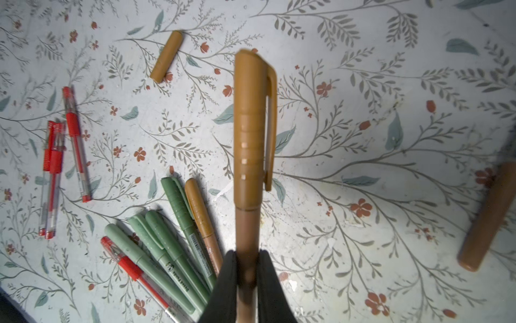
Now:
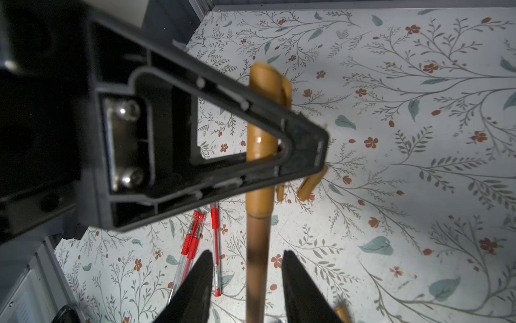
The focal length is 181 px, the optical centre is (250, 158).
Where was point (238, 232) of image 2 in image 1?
[100, 134]
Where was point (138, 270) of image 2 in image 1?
[9, 199]
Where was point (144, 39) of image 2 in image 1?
moved
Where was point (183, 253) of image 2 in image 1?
[45, 169]
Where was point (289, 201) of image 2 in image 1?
[147, 87]
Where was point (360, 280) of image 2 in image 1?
[212, 152]
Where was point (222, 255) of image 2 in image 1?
[88, 162]
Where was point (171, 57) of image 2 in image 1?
moved
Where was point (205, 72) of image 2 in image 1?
moved
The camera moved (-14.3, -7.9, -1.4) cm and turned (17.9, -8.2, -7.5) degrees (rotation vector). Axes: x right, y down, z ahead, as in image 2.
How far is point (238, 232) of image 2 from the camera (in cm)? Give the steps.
Match in image 1: (100, 134)
Lens distortion: small, but non-square pixels can throw off triangulation
Estimated depth ~ 27.9 cm
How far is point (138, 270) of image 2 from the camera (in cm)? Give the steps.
Match in image 1: (9, 199)
Lens distortion: small, but non-square pixels can throw off triangulation
Estimated depth ~ 31.8 cm
